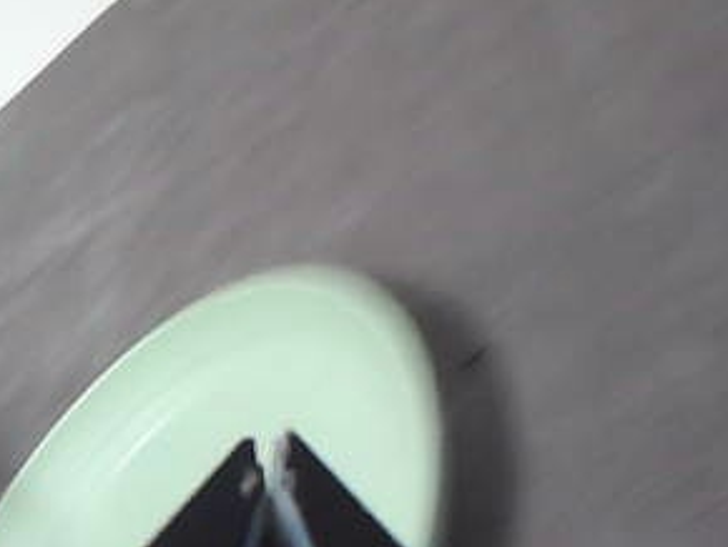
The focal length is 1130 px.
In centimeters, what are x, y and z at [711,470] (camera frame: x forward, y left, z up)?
(24.5, -7.2, -4.1)

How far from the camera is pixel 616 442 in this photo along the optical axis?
0.870ft

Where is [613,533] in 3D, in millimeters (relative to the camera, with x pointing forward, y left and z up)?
(251, -53, -56)

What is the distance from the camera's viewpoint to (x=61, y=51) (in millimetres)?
810

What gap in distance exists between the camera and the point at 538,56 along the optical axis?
38.1 centimetres

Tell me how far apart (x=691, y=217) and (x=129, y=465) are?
20.3 cm

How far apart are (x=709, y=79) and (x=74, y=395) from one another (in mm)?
278

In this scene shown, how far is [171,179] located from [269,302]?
0.187 m

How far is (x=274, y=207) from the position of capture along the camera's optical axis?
1.447 ft

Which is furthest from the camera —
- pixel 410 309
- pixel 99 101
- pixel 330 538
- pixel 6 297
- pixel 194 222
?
pixel 99 101

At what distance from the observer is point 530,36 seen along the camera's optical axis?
1.286 ft

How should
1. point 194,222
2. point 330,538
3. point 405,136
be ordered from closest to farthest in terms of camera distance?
point 330,538, point 405,136, point 194,222

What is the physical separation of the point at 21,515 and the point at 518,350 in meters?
0.190

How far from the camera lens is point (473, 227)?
34.9 cm

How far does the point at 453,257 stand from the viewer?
13.64 inches

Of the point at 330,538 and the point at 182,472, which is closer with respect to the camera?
the point at 330,538

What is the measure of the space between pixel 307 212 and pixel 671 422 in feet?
0.640

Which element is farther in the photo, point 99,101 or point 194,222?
point 99,101

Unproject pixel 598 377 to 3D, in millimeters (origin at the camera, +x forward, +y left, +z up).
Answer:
(280, -56, -25)

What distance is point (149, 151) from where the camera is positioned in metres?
0.565

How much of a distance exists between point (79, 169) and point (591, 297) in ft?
1.292

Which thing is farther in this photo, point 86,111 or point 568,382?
point 86,111

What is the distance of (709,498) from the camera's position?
24.2cm
